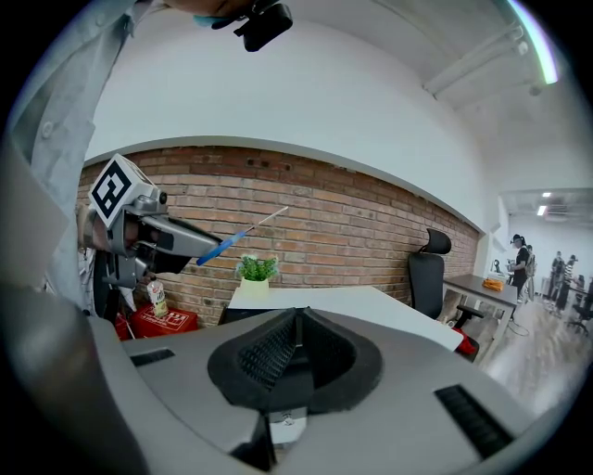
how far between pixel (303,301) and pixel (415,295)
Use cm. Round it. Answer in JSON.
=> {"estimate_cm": 82}
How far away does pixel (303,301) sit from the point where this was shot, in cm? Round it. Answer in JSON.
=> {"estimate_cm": 61}
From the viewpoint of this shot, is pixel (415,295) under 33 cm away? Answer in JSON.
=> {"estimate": false}
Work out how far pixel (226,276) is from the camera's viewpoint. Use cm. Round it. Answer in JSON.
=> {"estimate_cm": 69}
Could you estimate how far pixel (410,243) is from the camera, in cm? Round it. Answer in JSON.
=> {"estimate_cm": 95}
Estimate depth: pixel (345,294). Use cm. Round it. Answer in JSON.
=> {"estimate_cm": 73}
